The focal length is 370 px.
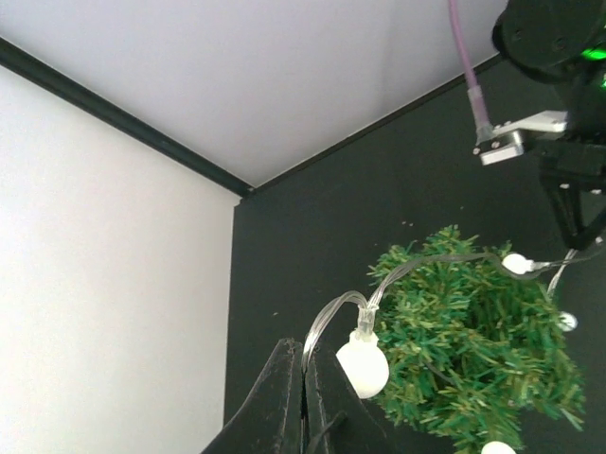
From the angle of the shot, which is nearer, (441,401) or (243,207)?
(441,401)

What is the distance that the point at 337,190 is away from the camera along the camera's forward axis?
2.437ft

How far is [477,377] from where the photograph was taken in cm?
26.3

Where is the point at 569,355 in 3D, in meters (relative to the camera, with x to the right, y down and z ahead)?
(0.302, 0.144, 0.419)

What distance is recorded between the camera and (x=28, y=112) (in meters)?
0.629

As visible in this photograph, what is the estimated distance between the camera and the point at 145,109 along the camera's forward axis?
75.6cm

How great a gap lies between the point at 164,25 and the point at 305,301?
1.748ft

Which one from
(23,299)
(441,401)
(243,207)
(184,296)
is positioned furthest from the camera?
(243,207)

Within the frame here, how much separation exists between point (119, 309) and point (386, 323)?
1.776 feet

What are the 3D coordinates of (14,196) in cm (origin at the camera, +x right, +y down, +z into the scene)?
(-44.9, -5.1, 56.9)

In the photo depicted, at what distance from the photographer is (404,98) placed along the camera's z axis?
0.757 meters

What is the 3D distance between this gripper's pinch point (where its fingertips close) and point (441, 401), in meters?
0.235

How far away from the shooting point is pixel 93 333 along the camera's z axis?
593 millimetres

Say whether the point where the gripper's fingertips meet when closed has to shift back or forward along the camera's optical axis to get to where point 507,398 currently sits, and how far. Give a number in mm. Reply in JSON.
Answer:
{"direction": "forward", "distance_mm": 161}

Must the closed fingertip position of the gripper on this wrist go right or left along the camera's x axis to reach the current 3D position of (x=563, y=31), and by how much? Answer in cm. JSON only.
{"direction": "right", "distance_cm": 14.4}

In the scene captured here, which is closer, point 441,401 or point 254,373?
point 441,401

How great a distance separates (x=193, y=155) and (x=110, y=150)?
189mm

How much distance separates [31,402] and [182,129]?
0.560 metres

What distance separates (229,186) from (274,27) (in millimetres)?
430

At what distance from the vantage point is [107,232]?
0.669 m

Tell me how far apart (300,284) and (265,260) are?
0.405 ft

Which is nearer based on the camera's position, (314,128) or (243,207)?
(314,128)

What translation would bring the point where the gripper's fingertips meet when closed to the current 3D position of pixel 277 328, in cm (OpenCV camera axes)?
(-5.2, 15.9, 62.1)

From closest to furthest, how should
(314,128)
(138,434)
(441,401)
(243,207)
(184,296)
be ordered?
(441,401), (138,434), (184,296), (314,128), (243,207)

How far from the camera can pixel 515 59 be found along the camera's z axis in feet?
0.753

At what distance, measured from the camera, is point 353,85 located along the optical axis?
2.379ft

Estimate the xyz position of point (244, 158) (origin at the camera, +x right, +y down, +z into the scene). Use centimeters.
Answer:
(-14.5, -17.2, 90.3)
